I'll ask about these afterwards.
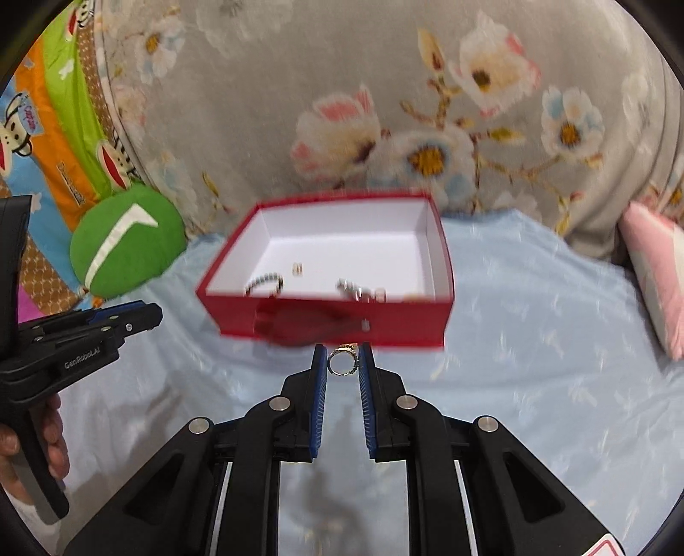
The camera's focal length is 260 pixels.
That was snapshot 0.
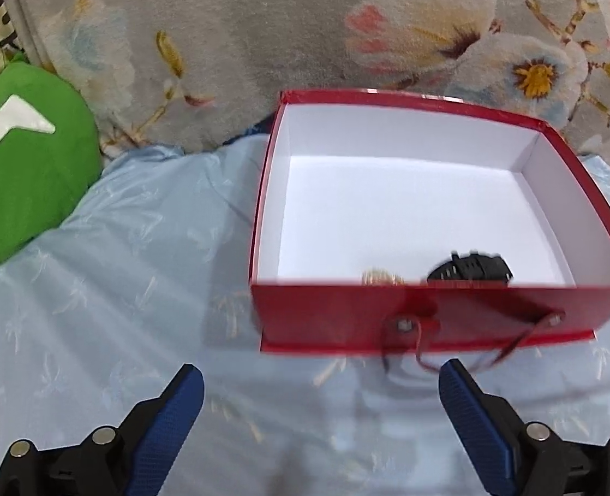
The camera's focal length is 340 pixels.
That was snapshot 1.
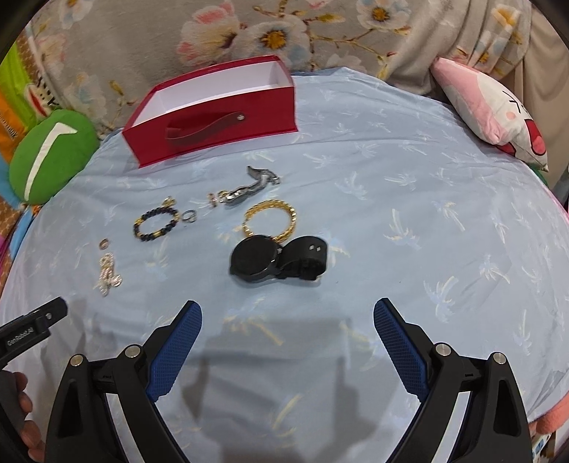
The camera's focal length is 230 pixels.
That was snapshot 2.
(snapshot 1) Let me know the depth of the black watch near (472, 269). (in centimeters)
24.9
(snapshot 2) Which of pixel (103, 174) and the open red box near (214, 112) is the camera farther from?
pixel (103, 174)
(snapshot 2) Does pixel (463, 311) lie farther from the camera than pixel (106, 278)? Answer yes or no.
No.
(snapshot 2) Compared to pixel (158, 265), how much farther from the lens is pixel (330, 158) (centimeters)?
10.2
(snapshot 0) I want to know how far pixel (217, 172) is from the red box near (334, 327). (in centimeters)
45.6
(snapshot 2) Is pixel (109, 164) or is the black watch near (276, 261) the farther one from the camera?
pixel (109, 164)
